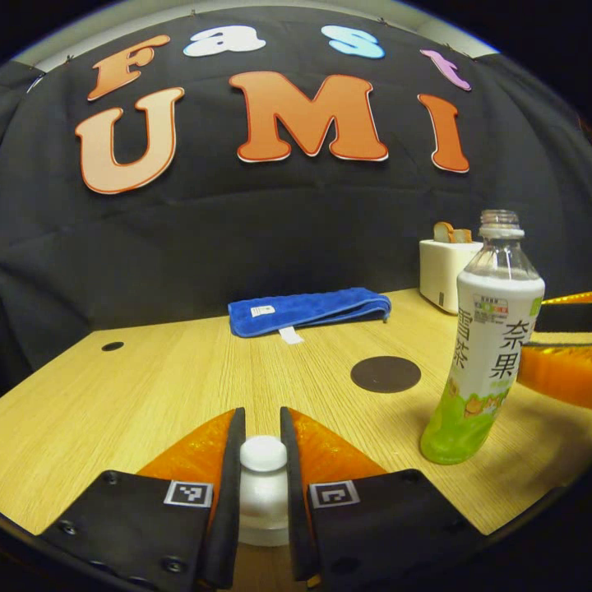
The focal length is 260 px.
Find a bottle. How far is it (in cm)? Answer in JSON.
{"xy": [264, 453], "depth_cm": 10.1}
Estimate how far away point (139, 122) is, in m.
0.480
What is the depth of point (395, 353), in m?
0.372
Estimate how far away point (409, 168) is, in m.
0.516
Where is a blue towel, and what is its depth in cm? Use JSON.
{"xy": [261, 315], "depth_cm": 59.7}
